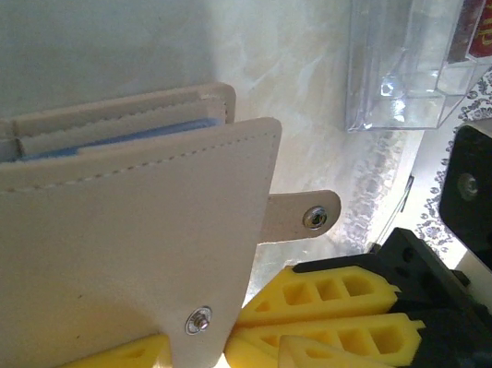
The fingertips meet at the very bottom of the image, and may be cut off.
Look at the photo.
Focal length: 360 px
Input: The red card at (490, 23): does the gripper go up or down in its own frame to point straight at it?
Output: up
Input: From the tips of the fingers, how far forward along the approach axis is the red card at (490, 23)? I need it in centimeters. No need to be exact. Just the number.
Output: 17
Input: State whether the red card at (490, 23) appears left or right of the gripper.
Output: right
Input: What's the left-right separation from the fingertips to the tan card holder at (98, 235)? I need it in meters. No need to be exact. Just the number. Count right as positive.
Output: -0.02
